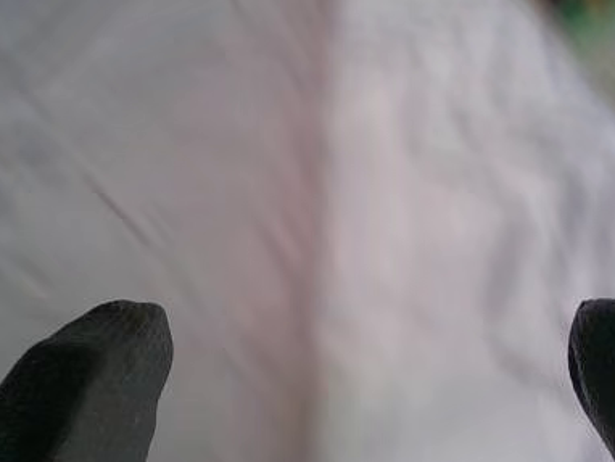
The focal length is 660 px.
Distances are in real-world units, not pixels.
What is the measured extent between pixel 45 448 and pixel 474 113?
0.183 meters

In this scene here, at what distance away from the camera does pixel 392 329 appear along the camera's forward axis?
0.195m

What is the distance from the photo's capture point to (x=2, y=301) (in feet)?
0.688

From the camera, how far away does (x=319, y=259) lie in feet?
0.675

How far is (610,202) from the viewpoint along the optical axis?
0.610 ft

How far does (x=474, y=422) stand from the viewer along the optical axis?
17.5 centimetres

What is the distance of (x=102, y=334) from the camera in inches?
3.33

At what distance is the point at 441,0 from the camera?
0.240 m

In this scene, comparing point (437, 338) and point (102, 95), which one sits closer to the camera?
point (437, 338)

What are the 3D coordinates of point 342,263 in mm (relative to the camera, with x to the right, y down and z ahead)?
(11, 11, 208)

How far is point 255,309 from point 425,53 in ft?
0.365

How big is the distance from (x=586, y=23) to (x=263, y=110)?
0.109 meters

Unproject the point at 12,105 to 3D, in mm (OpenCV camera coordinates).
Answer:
(-116, -49, 263)

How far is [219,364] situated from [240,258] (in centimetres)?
3.3

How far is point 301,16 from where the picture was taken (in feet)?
0.782

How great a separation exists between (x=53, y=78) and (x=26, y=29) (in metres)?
0.045

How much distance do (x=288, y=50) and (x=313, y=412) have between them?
0.405 ft

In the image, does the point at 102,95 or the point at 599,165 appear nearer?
the point at 599,165

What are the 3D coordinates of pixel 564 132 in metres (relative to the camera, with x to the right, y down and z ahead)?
(0.079, -0.030, 0.200)

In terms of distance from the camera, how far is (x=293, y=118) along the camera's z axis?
8.63 inches
